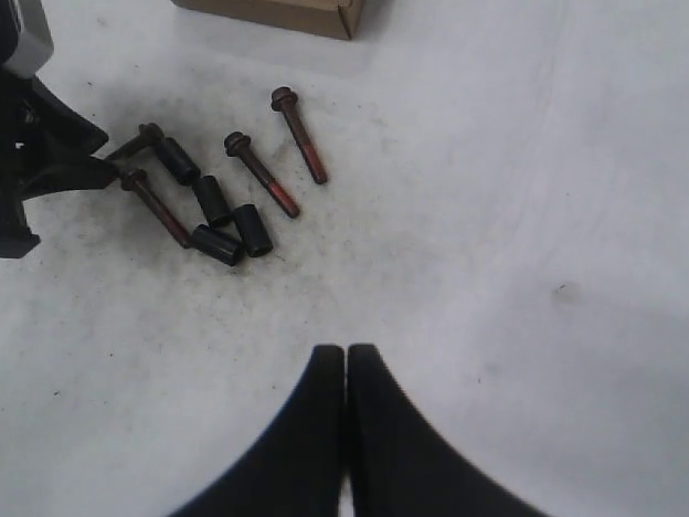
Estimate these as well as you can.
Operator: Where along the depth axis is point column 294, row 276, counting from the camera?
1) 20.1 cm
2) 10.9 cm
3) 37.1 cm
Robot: 3
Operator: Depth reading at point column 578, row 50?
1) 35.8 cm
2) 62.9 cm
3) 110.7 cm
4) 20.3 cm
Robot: 1
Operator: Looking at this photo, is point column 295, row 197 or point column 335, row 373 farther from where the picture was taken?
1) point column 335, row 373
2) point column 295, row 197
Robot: 2
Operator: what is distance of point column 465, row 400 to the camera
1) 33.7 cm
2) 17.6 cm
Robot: 1
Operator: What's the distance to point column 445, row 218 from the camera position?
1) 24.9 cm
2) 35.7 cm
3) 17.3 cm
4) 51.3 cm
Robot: 2
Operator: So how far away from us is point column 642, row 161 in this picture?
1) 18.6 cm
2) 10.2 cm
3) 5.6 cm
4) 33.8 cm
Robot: 4
